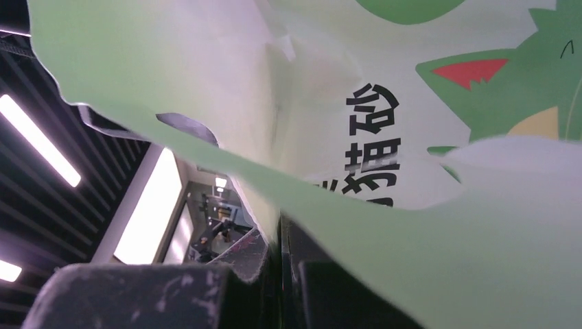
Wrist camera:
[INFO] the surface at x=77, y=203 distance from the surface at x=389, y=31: 10.9 ft
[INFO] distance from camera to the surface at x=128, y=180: 11.4 ft
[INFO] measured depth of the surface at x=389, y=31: 0.6 ft
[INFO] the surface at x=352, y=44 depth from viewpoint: 0.6 ft
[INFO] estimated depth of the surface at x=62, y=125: 7.9 ft
